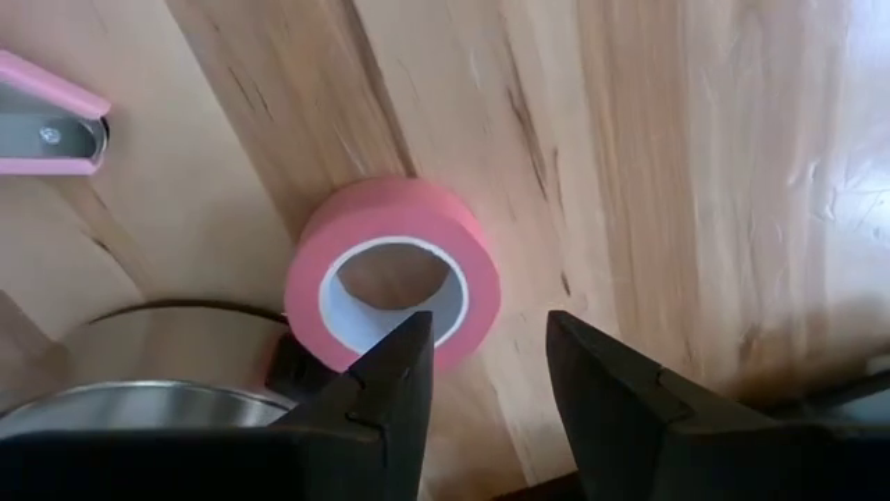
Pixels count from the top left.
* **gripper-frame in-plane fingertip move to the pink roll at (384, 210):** left: 2.9 cm and up: 2.3 cm
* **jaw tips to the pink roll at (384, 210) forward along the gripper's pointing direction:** 2.1 cm
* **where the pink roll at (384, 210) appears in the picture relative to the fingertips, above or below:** above
